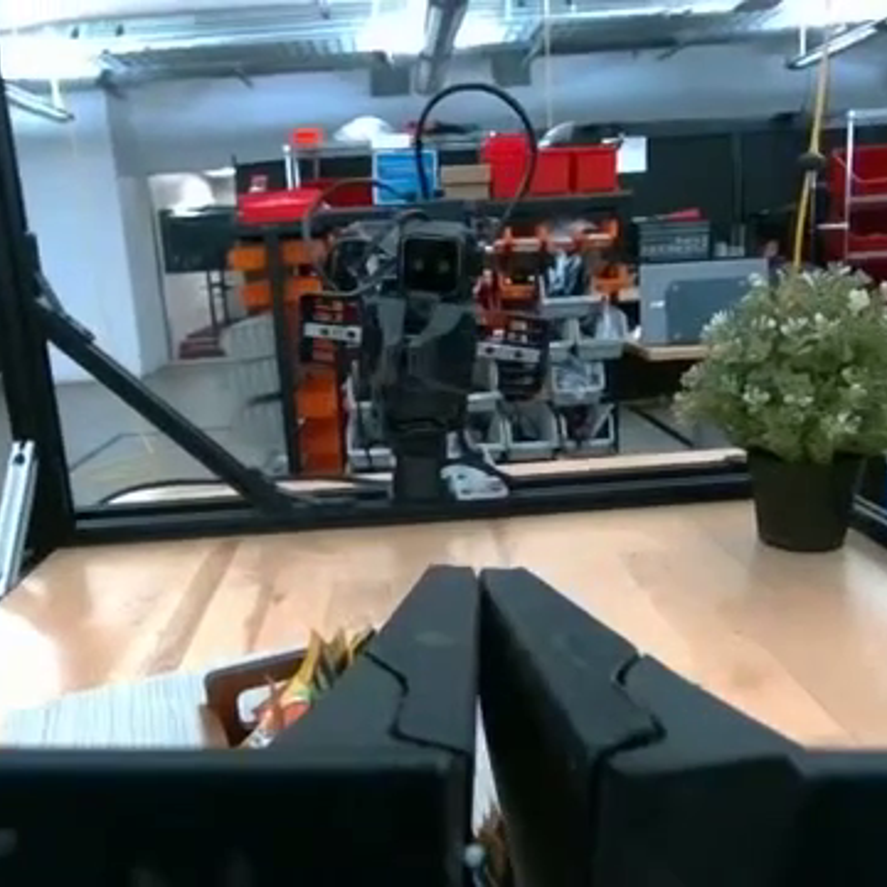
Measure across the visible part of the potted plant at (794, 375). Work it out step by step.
Real size ≈ 14.8 cm
Opposite edges: (730, 311), (876, 457)
Size in the image = √((876 - 730)² + (457 - 311)²) = 206 px
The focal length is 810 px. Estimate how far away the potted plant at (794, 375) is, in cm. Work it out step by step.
Depth = focal length × real size / size in the image = 810 × 14.8 / 206 = 58.2 cm
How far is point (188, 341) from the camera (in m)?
4.819
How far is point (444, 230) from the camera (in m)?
0.579
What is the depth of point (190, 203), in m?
4.885
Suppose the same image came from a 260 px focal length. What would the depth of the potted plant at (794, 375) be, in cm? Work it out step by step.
Depth = focal length × real size / size in the image = 260 × 14.8 / 206 = 18.7 cm
